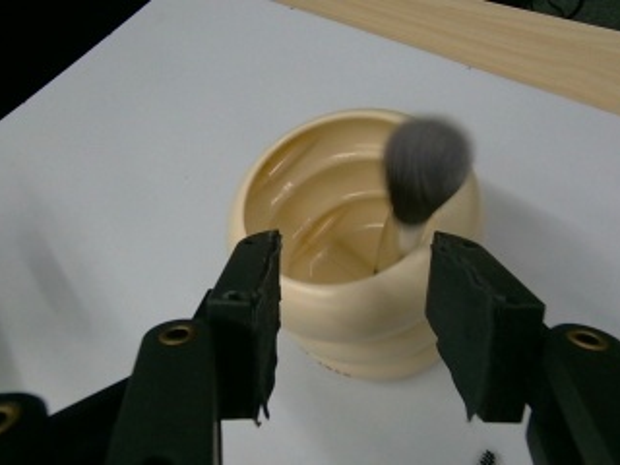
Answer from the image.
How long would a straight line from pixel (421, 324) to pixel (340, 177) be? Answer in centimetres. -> Looks like 8.9 cm.
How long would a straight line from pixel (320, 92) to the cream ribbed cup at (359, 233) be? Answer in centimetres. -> Looks like 15.4 cm.
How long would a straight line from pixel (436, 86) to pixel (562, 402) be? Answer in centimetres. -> Looks like 28.9 cm.
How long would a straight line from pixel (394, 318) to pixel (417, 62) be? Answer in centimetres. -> Looks like 25.0 cm.
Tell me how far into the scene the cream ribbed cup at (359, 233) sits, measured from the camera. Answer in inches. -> It's about 9.5 in away.
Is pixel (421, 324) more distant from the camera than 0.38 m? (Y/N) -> N
